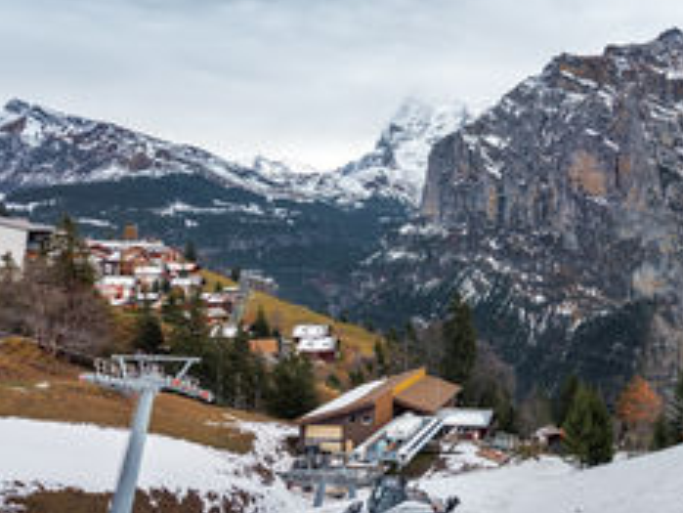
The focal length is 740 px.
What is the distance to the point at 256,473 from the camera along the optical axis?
49.3 meters

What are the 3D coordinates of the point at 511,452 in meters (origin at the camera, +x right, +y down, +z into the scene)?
(16.95, 19.25, 70.86)

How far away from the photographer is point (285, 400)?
79.4 metres

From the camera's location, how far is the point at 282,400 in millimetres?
79403

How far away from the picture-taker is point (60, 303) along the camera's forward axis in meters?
76.9

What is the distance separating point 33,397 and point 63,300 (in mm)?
26511

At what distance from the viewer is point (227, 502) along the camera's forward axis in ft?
139

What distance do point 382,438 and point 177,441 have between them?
2379cm

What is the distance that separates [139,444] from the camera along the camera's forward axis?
31.9 m

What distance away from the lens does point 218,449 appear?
50.5 meters

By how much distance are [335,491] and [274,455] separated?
6.27 meters

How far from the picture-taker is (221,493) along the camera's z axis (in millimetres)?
42710

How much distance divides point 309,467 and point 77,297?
42.2 meters

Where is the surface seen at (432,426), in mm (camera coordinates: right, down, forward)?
(9363, 16911, 72634)

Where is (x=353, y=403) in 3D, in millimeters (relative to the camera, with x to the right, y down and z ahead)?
(1450, 13854, 69730)

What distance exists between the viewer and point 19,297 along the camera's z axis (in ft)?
256
